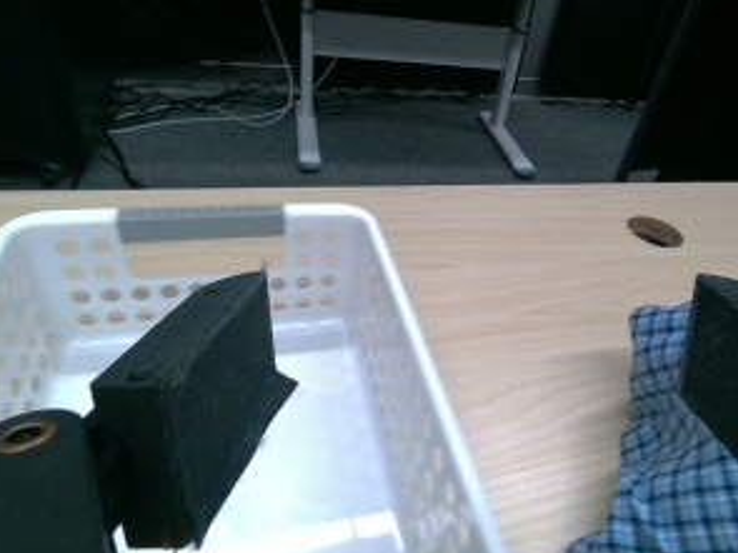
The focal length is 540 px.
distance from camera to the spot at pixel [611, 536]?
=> 21.1 cm
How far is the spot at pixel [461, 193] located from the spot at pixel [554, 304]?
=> 15.0 cm
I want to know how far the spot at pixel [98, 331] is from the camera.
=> 30.4 cm
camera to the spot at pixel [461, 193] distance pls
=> 47.2 cm
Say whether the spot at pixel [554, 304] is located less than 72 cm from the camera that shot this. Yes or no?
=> Yes
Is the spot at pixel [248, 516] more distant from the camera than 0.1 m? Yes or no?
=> Yes
